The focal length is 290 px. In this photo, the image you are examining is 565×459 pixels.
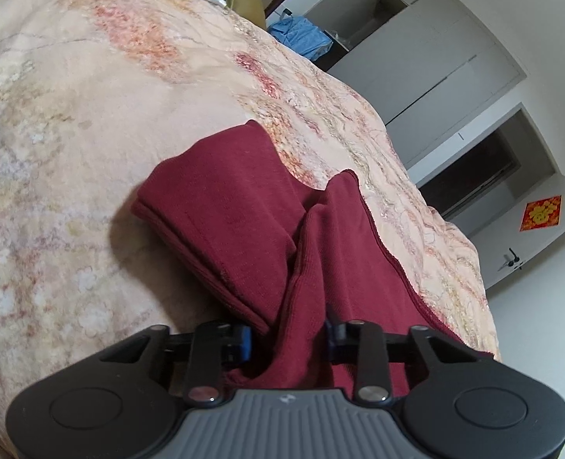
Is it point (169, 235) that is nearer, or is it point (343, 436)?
point (343, 436)

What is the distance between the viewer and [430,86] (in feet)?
7.66

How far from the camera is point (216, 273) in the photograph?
11.6 cm

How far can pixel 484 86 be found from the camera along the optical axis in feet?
6.88

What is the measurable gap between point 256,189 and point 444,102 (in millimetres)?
2981

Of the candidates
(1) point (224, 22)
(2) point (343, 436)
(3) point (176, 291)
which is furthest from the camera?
(1) point (224, 22)

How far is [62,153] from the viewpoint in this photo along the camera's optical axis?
0.11 m

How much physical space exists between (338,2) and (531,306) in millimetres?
3398

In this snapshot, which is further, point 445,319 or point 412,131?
point 412,131

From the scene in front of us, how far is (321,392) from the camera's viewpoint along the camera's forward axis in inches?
2.32

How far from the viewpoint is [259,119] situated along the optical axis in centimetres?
28.6

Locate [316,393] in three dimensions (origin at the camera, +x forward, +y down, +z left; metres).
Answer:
(0.059, 0.038, -0.008)

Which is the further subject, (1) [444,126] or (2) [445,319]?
(1) [444,126]

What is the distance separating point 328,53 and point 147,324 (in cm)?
328.1

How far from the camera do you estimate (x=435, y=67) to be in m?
2.25

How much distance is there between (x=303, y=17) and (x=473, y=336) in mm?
2759

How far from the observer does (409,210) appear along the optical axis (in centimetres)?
80.1

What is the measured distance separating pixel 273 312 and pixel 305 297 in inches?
0.74

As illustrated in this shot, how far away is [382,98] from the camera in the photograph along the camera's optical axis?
8.414ft

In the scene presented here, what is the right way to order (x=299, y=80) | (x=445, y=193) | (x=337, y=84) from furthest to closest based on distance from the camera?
(x=445, y=193), (x=337, y=84), (x=299, y=80)

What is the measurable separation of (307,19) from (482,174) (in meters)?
3.32

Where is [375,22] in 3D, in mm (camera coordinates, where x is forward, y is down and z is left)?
(2844, -2659, -1156)

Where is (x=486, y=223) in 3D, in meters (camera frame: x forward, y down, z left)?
(2.564, -0.090, -2.218)
